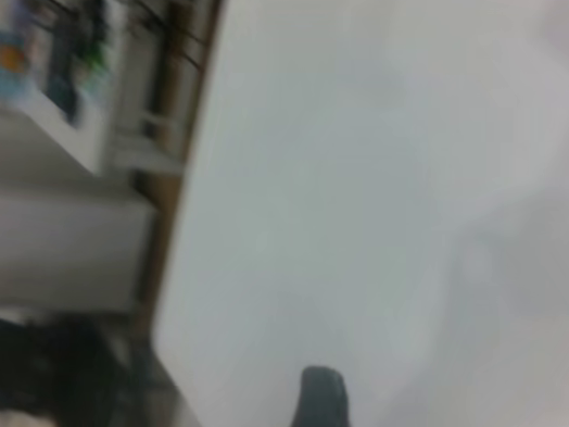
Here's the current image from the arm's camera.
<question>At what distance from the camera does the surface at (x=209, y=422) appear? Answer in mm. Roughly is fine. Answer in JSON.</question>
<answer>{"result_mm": 608}</answer>
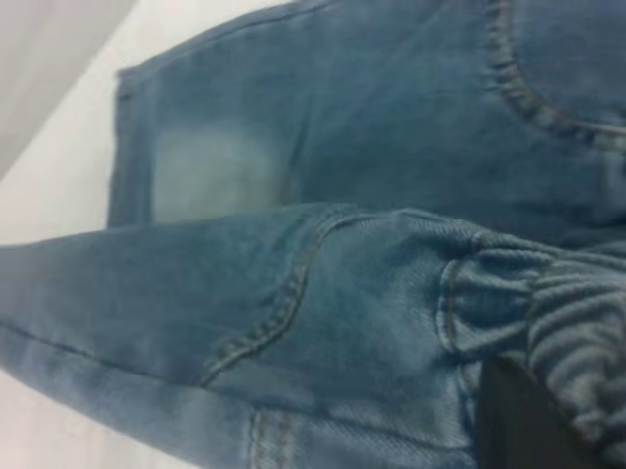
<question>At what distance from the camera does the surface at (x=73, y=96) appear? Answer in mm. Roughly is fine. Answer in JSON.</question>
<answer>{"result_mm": 627}</answer>
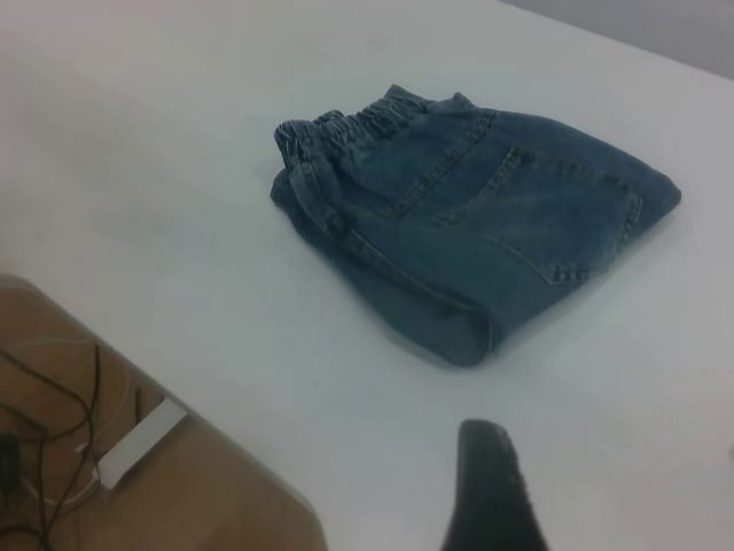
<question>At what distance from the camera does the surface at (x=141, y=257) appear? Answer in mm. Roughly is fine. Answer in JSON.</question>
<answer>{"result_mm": 563}</answer>
